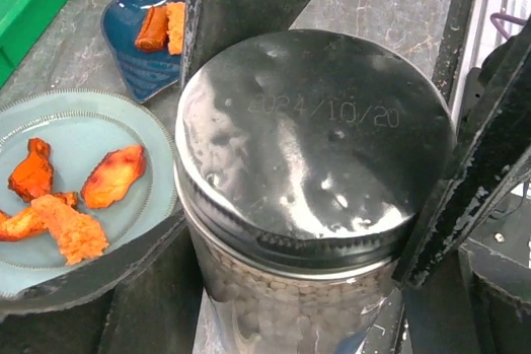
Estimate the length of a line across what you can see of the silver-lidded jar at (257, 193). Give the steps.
Physical size ≈ 4.2 cm
Opposite edges: (179, 160), (399, 254)
Size in the image = √((399 − 179)² + (254 − 160)²) = 239 px
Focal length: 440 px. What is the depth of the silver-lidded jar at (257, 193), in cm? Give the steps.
Distance from the camera = focal length × physical size / size in the image = 440 × 4.2 / 239 = 7.7 cm
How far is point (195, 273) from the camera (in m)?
0.12
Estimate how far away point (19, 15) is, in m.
0.46
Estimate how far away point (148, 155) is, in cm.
44.8
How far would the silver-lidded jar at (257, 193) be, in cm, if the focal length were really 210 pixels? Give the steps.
Distance from the camera = focal length × physical size / size in the image = 210 × 4.2 / 239 = 3.7 cm
